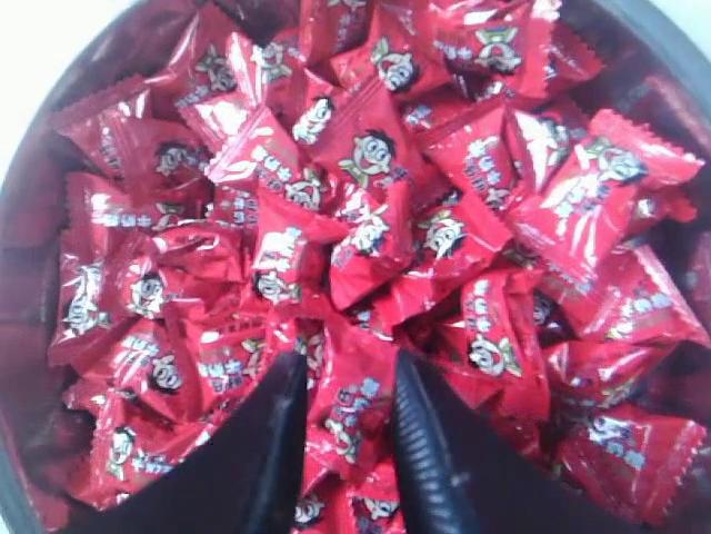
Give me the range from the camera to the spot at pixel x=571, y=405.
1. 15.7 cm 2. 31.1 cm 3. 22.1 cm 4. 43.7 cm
1.
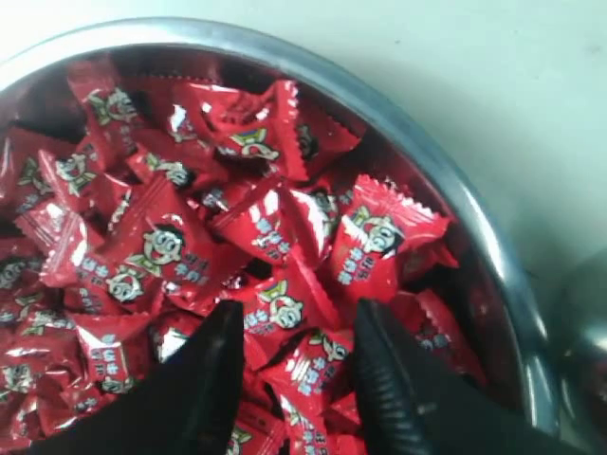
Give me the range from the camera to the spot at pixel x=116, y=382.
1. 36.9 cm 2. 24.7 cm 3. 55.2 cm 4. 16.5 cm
4.
